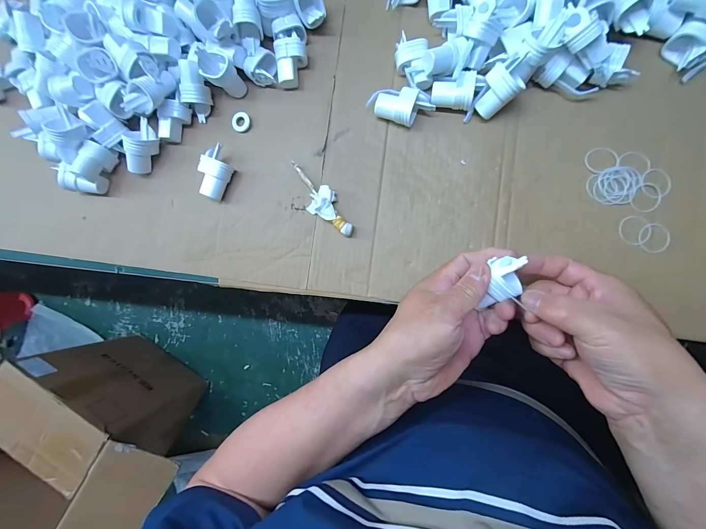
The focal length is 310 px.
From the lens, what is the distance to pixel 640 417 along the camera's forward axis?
0.721ft

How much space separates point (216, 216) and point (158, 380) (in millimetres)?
840

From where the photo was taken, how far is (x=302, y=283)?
35.8 cm

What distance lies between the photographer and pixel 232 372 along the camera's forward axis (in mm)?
1104

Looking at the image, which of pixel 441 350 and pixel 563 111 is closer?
pixel 441 350

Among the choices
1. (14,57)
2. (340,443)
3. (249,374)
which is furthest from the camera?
(249,374)

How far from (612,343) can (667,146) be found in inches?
10.02

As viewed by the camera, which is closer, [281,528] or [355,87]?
[281,528]

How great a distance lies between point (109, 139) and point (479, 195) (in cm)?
44.0

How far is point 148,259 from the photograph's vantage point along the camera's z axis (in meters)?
0.378

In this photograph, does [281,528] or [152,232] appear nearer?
[281,528]

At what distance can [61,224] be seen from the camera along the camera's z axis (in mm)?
389

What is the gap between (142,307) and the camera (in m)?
1.175

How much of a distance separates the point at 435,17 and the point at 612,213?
0.932 ft

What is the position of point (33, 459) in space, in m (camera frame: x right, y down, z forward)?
(-0.760, 0.465, 0.730)

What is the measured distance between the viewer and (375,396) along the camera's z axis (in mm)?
256

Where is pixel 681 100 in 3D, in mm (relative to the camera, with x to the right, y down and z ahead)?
(342, -170, 319)

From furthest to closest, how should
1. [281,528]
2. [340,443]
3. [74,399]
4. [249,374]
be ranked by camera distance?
[249,374] → [74,399] → [340,443] → [281,528]

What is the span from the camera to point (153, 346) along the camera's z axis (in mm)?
1106

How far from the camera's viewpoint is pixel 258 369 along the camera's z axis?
3.609 ft

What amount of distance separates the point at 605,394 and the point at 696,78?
0.343m

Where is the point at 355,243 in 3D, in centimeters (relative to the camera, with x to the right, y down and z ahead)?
(0.3, -2.5, 35.6)

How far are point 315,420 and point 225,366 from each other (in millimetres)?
962
